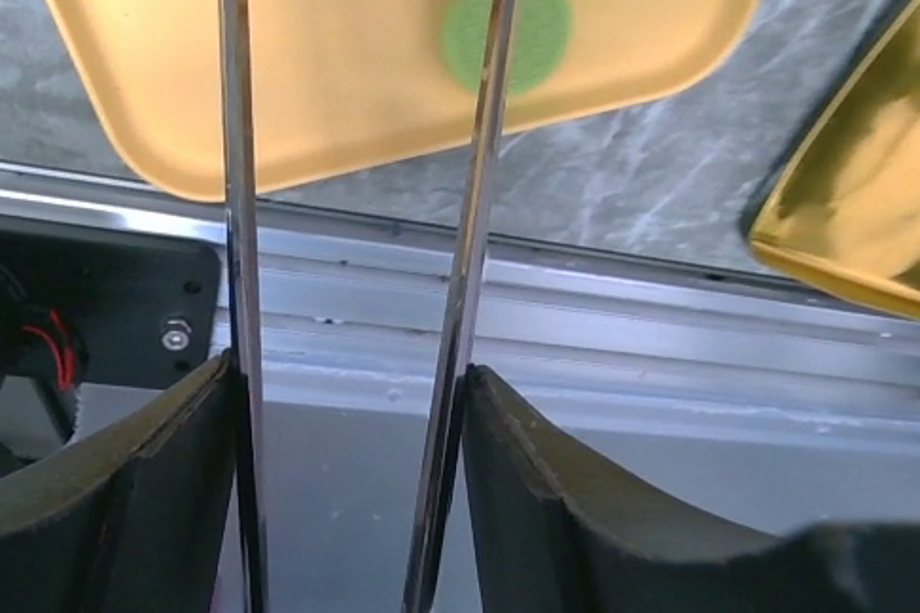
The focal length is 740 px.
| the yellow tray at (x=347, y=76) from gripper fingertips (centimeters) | 14 |
